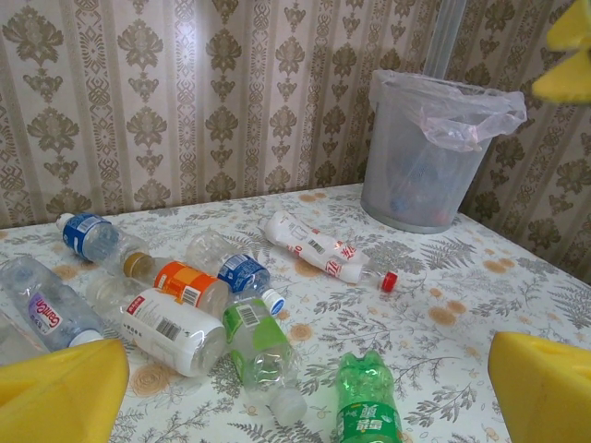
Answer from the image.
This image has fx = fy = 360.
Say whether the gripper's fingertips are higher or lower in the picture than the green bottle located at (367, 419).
The gripper's fingertips are higher in the picture.
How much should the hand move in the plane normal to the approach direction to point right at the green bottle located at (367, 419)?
Shift 0.059 metres to the right and 0.225 metres down.
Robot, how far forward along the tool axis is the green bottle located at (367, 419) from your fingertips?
0.140 metres or so.
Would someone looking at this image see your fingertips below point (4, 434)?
No.
